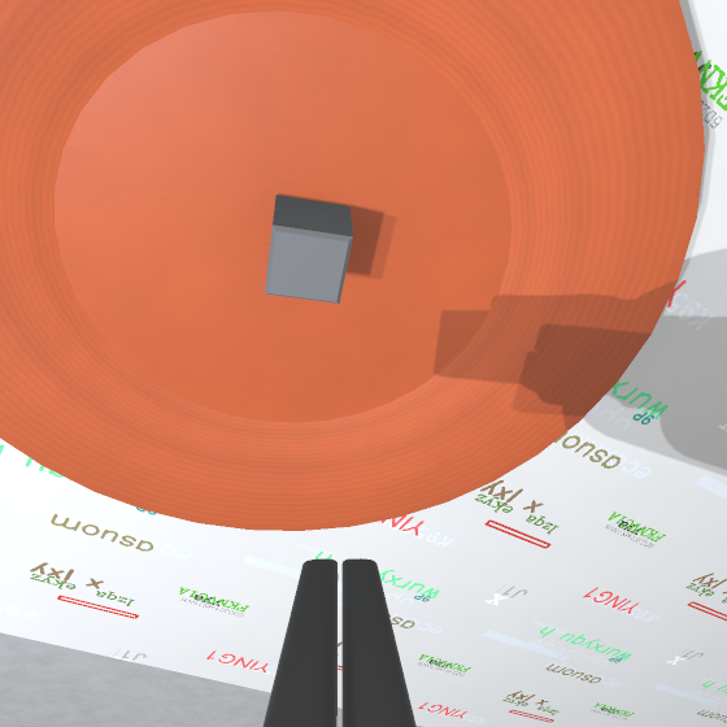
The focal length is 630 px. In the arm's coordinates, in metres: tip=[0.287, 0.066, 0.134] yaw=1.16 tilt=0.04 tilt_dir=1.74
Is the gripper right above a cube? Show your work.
Cube: at (309, 249)
Spot straight below the gripper: (328, 267)
Offset right in the picture ≈ -0.005 m
Offset up in the picture ≈ 0.020 m
Picture right, in the arm's axes = (cos(yaw), sin(yaw)) = (cos(1.16), sin(1.16)) = (0.399, 0.917)
Picture up, in the arm's axes = (-sin(yaw), cos(yaw)) = (-0.917, 0.399)
Move = offset right × picture right + offset up × picture up = -0.005 × (0.399, 0.917) + 0.020 × (-0.917, 0.399) = (-0.020, 0.003) m
Goal = tip + move = (0.287, 0.066) + (-0.020, 0.003) = (0.267, 0.069) m
Distance to move = √((-0.020)² + 0.003²) = 0.02022 m
Lined up (within 0.02 m)? 0.02022 ≥ 0.02, so no
